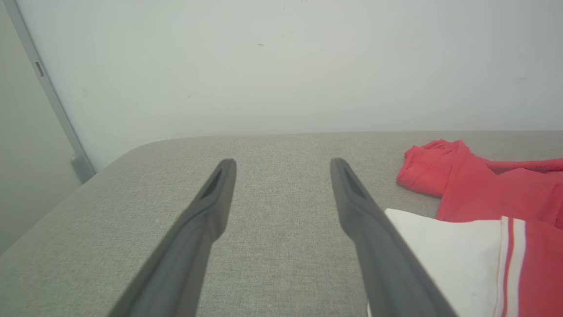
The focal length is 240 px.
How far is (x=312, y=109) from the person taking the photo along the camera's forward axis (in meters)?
0.634

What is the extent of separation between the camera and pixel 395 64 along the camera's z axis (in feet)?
1.829

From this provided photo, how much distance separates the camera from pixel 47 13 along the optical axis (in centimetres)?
56.5

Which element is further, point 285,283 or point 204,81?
point 204,81

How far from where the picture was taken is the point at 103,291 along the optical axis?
0.736 feet

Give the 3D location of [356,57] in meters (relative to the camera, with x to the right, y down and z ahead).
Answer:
(0.179, -0.242, 0.559)

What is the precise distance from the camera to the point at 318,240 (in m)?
0.249

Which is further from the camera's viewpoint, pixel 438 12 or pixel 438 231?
pixel 438 12

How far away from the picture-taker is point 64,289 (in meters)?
0.230

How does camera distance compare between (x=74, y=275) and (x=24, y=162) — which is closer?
(x=74, y=275)

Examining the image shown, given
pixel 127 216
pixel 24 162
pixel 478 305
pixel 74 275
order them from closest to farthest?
pixel 478 305, pixel 74 275, pixel 127 216, pixel 24 162

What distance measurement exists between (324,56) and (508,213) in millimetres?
478

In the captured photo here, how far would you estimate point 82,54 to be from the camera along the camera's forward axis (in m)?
0.613

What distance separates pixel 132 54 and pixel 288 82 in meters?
0.404

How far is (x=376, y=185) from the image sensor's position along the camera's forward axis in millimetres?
312

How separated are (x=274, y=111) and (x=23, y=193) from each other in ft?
2.209

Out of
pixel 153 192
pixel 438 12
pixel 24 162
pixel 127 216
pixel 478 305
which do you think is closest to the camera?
pixel 478 305

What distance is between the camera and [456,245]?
0.200 metres

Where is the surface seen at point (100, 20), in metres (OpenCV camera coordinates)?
(-0.441, -0.336, 0.568)

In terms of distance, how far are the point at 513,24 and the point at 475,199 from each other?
542mm

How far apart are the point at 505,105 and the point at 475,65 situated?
15.0 centimetres

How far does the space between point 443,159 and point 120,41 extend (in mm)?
740

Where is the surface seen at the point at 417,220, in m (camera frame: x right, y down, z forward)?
(0.132, 0.061, 0.229)
